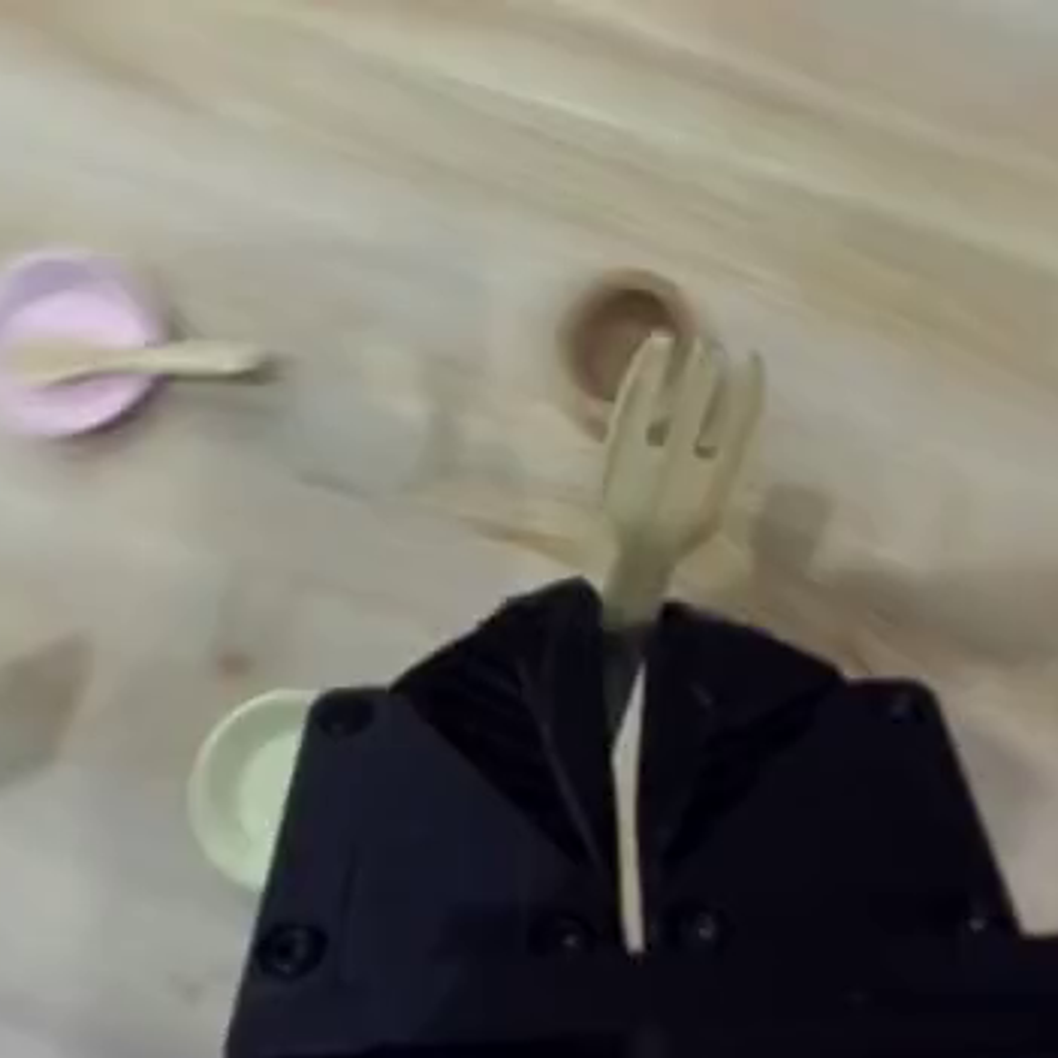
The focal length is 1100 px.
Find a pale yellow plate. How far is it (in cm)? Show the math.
Position in the image: (245, 767)
Edge pixels: (217, 870), (265, 695)
Size in pixels = sqrt((265 - 217)**2 + (870 - 695)**2) = 181 px
True size ~ 7.0 cm
Distance from the camera = focal length * true size / size in pixels = 1100 * 7.0 / 181 = 42.5 cm
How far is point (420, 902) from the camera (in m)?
0.12
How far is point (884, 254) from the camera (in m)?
0.46
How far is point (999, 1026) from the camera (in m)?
0.10
